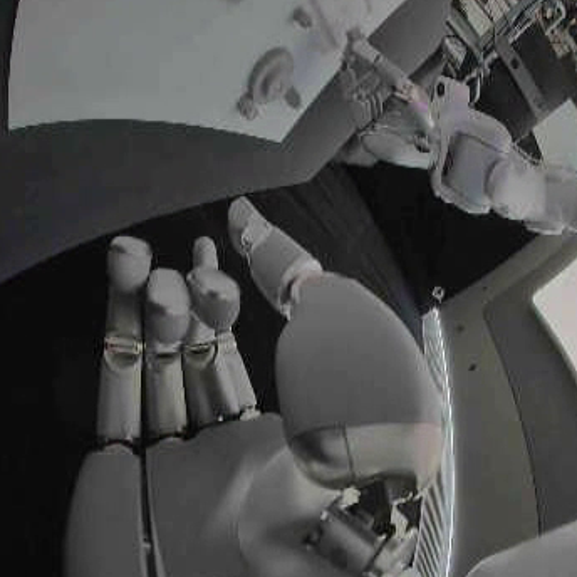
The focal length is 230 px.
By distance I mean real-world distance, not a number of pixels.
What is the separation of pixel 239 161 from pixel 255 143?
0.125ft

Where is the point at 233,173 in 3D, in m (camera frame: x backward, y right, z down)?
(-0.375, -0.094, -0.164)

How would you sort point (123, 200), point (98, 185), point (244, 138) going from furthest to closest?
point (244, 138) → point (123, 200) → point (98, 185)

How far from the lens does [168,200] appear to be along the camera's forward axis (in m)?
0.28

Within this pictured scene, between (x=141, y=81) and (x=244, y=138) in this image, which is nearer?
(x=141, y=81)

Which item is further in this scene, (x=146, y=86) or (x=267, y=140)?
(x=267, y=140)

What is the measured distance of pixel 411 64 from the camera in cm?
48.7

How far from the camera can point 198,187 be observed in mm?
320

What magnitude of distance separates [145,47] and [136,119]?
0.06m

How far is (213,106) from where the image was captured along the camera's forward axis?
202mm

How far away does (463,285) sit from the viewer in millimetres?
3111

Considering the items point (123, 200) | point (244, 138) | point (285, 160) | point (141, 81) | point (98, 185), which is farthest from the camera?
point (285, 160)

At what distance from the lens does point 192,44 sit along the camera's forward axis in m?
0.13

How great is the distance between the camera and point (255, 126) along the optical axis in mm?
294

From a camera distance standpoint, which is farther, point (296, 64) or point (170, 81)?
point (296, 64)

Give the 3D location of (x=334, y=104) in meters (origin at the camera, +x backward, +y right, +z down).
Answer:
(-0.425, 0.107, -0.313)

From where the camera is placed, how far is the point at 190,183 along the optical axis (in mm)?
294

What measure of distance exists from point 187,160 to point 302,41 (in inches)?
7.18

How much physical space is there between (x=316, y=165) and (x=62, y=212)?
2.367ft

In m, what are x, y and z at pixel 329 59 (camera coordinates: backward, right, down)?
(-0.267, 0.068, -0.266)

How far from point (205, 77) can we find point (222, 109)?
5.3 cm

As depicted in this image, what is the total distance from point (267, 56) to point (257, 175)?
0.897 feet

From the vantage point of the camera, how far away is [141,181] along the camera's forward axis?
0.21m
